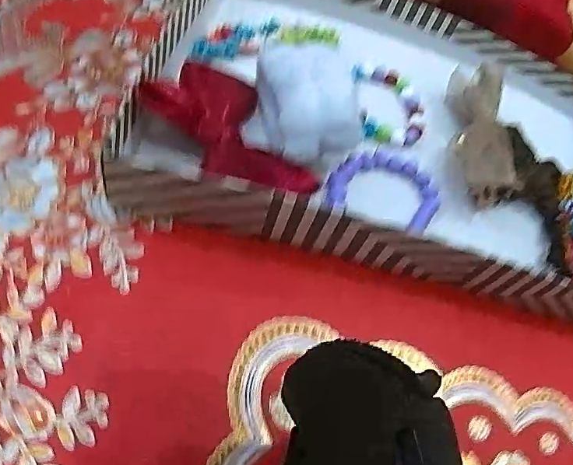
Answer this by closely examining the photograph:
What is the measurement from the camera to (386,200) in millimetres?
259

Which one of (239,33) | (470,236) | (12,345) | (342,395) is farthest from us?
(239,33)

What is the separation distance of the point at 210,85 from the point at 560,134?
0.284 m

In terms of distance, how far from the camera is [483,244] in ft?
0.848

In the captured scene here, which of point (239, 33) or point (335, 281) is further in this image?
point (239, 33)

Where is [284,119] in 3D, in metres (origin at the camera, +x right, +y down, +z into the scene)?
(-0.002, -0.055, 0.227)

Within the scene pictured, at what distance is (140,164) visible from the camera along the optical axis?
19.4cm

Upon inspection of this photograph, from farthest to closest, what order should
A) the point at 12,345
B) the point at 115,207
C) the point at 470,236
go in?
the point at 470,236 > the point at 115,207 > the point at 12,345

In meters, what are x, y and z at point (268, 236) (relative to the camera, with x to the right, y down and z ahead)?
(-0.008, 0.002, 0.225)

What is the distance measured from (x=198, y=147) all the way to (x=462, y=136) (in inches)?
6.16

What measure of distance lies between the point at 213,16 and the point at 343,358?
0.954 feet

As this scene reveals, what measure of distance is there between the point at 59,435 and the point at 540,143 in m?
0.366

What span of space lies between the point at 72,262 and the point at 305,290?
109 millimetres

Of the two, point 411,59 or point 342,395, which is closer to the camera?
point 342,395

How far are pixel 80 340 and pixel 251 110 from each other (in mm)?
145

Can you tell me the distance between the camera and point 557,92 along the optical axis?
36.0cm

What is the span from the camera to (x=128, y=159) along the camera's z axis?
194mm

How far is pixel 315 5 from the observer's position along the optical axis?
1.140ft

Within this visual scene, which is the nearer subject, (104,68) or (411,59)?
(104,68)

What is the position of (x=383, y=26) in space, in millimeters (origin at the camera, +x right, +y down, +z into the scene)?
(70, -166, 353)

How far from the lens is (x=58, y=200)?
0.724ft

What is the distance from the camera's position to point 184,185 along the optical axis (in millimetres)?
200

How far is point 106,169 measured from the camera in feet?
0.651
